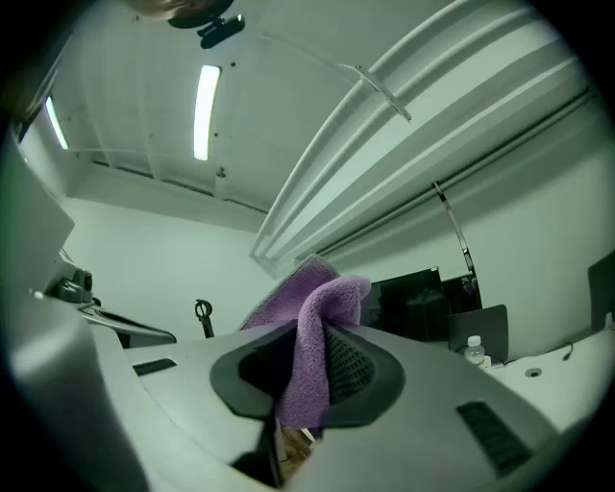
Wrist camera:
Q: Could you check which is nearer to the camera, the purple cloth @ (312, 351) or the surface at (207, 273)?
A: the purple cloth @ (312, 351)
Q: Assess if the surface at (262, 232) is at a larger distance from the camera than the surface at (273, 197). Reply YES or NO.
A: NO
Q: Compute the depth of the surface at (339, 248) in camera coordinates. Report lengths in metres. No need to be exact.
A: 1.7 metres
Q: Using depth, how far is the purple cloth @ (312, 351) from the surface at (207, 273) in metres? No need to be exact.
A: 2.6 metres
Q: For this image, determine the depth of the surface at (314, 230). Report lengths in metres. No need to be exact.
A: 1.8 metres
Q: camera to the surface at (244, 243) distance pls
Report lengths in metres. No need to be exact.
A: 2.7 metres
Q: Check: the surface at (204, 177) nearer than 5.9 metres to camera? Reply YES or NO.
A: YES
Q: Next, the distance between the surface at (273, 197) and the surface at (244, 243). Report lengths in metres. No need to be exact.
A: 1.2 metres
